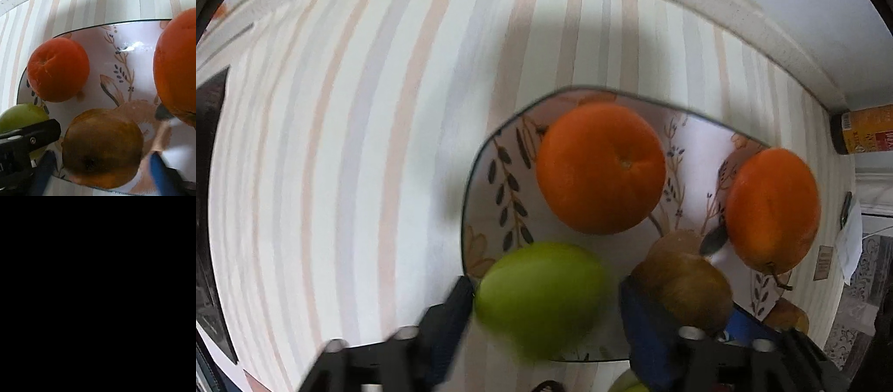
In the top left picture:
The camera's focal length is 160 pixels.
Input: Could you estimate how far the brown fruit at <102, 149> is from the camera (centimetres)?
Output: approx. 9.9 cm
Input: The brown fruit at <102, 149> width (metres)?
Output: approx. 0.056 m
